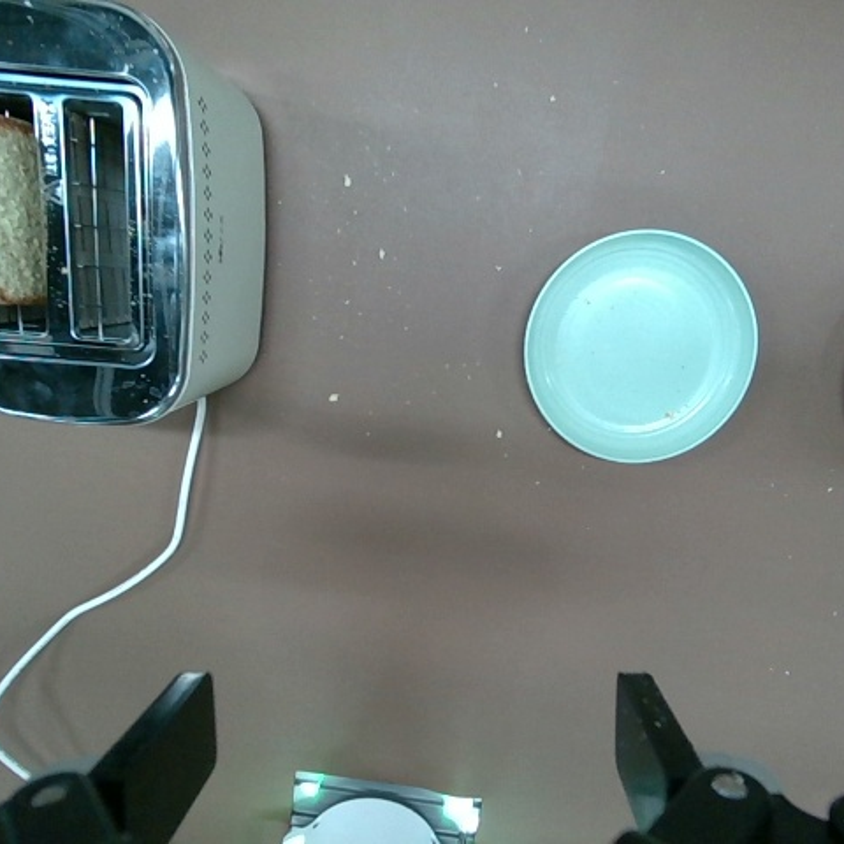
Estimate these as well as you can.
[request] In tool terms, how much left/right and up/down until the tool tip points at the toaster? Reply in plain English.
[reply] Needs 18.4 cm to the left and 10.3 cm up to point at the toaster.
[request] How far back from the lens is the toaster? Tell me briefly.
[reply] It's roughly 41.7 cm from the lens.
